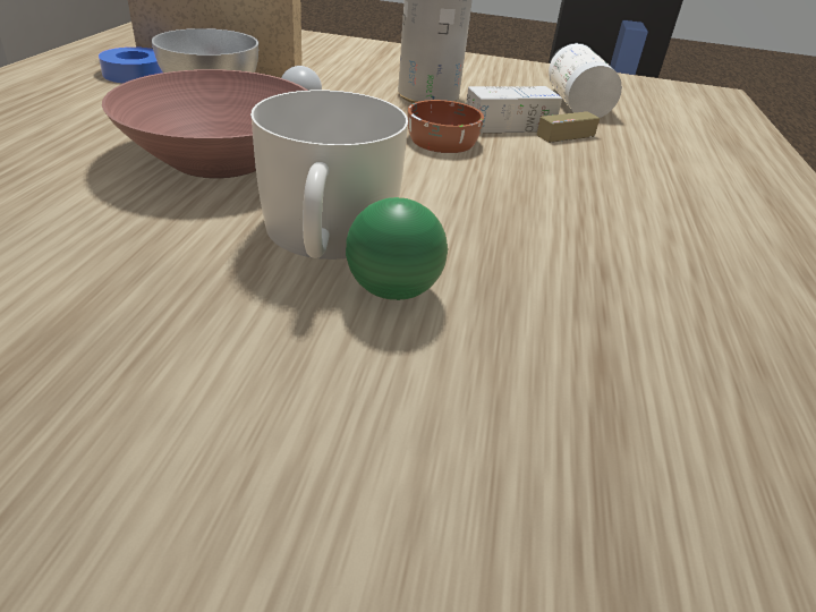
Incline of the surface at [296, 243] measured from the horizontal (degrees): 83
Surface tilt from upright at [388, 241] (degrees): 38
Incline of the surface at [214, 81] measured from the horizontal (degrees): 59
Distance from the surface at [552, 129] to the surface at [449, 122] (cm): 10
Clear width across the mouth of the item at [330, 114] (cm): 9
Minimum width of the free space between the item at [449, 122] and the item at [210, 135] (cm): 9
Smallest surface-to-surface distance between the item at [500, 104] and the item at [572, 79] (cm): 3
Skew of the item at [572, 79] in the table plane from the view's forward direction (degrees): 6
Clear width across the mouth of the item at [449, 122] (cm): 6
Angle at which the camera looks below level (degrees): 37
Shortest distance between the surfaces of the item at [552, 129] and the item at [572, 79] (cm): 3
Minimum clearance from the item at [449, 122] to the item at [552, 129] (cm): 6
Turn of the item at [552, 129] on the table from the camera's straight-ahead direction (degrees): 59
